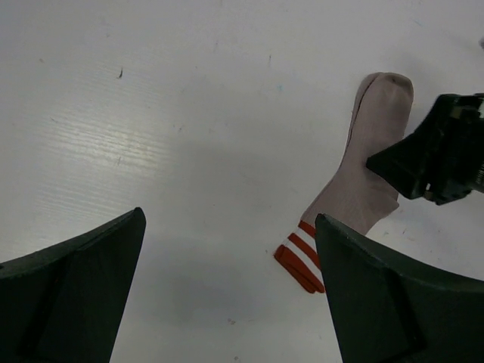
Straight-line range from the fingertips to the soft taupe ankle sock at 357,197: 27.2 cm.
